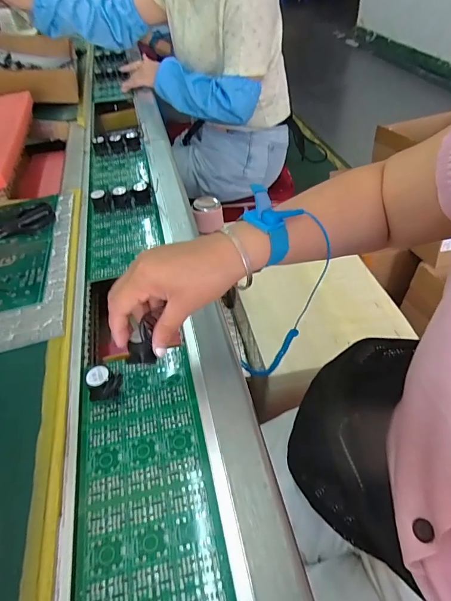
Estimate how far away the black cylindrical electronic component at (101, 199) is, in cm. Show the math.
Edge pixels: (100, 189), (100, 212)
True size: about 3.6 cm
Apparent size = 212 - 189 = 23 px
Focal length: about 370 px
Depth = focal length * true size / apparent size = 370 * 3.6 / 23 = 57.9 cm
